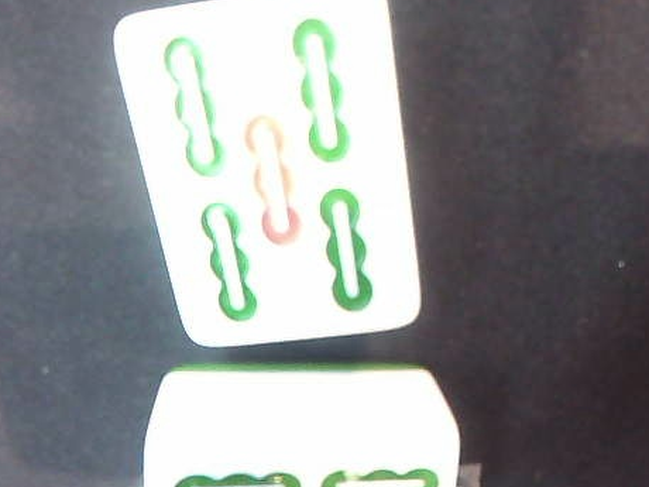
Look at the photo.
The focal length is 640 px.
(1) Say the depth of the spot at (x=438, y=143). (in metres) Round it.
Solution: The depth is 0.10 m.
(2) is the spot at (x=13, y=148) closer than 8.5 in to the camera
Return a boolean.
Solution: True
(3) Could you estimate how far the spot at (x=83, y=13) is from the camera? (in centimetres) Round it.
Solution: Roughly 10 cm from the viewpoint.
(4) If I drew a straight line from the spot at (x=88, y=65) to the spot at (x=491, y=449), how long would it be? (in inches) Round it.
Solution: Roughly 4 in.
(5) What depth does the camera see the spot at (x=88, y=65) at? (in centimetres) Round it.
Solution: It's roughly 10 cm from the lens.
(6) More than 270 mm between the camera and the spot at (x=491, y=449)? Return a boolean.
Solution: False
